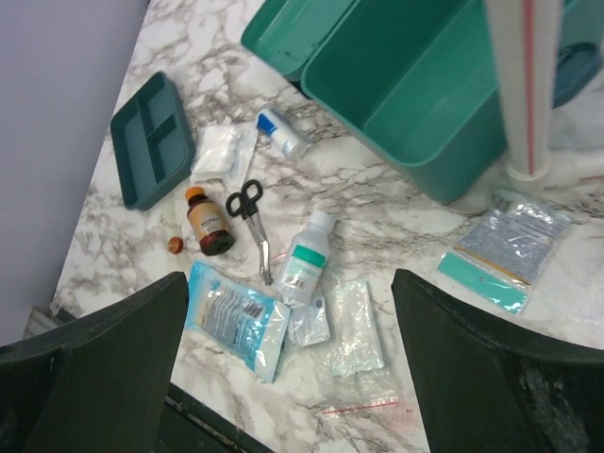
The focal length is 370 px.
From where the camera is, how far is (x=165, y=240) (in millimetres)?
580

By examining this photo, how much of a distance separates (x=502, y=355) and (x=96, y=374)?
0.09 m

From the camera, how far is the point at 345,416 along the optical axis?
381 mm

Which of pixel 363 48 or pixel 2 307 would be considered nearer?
pixel 363 48

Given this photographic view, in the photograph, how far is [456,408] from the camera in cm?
8.7

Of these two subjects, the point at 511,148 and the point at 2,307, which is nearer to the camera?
the point at 511,148

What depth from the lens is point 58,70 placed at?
0.70 metres

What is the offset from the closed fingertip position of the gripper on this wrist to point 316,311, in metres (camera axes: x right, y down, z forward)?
(0.019, 0.072, 0.258)

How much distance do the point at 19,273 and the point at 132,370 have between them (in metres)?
0.80

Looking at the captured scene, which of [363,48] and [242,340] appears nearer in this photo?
[363,48]

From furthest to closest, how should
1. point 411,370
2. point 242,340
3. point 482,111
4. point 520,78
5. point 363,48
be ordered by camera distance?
point 242,340 → point 363,48 → point 482,111 → point 520,78 → point 411,370

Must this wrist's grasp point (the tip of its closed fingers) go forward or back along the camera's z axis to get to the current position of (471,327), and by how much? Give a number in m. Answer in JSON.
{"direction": "back", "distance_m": 0.064}

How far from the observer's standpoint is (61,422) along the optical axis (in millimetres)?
71

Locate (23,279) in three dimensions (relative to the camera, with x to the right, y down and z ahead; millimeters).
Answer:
(-552, 101, 719)

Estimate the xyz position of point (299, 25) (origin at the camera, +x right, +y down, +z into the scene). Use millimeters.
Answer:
(-5, -226, 410)

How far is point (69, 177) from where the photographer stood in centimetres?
75.1

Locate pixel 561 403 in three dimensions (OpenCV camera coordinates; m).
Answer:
(0.037, 0.025, 0.053)

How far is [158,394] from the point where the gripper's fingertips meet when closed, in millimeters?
62

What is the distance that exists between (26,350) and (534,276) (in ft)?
1.17

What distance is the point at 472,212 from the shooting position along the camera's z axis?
0.36 metres

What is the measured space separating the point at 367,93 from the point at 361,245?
0.552ft

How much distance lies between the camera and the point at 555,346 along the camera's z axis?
70mm

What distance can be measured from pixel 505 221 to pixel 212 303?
0.35 m

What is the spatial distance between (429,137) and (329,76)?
12.5 cm

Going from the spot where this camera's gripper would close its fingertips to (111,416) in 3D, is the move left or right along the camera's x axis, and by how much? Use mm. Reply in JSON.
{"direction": "left", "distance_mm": 41}

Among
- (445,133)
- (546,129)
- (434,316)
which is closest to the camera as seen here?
(434,316)

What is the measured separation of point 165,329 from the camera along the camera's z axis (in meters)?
0.12
